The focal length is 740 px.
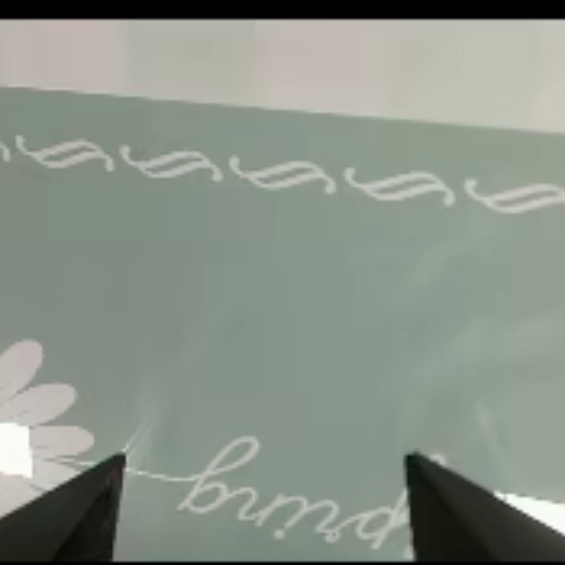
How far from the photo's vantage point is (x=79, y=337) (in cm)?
28.3

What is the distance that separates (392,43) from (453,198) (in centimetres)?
5.2

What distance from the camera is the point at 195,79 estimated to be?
245mm

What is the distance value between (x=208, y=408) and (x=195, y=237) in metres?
0.068

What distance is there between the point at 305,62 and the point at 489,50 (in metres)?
0.055

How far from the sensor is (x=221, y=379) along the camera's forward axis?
0.916ft

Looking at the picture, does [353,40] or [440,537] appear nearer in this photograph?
[440,537]

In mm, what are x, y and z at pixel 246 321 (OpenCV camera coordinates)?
(-13, 14, 270)

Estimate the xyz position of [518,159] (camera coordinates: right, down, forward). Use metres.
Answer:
(0.074, -0.038, 0.237)

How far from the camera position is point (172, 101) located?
0.249m

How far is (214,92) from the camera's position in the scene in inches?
9.67

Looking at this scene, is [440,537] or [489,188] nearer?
[440,537]

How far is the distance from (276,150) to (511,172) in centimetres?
7.6

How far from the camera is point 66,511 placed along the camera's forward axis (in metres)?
0.149

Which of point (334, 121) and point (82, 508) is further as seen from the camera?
point (334, 121)

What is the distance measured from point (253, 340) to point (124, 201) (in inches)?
2.68

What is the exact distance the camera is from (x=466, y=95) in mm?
234

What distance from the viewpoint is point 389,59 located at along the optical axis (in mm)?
234

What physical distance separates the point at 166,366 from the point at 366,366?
0.076 m

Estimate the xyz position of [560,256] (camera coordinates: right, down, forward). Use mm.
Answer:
(90, -8, 244)

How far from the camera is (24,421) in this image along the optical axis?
29.9cm
